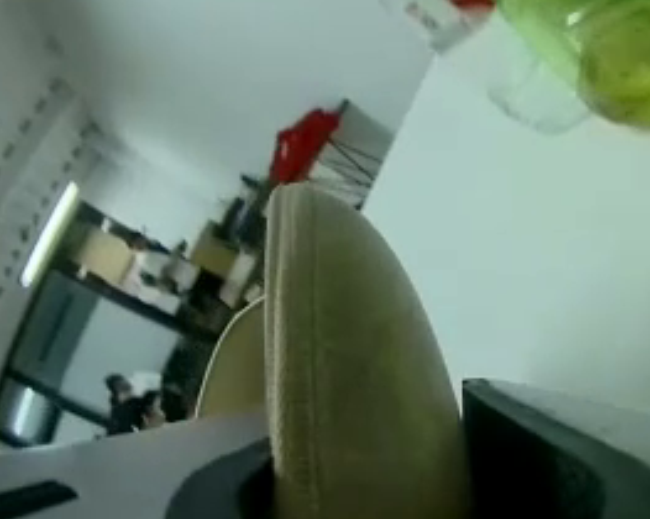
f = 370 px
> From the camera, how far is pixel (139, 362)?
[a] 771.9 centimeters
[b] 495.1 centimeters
[b]
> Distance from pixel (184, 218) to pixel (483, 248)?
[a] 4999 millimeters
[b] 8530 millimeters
[a]
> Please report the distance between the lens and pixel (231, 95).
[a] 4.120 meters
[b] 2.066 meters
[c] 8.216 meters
[b]
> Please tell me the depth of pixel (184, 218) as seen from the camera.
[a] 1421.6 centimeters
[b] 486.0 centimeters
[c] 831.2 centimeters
[b]
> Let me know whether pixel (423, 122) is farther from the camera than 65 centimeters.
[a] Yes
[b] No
[b]
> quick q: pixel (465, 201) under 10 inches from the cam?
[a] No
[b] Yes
[a]
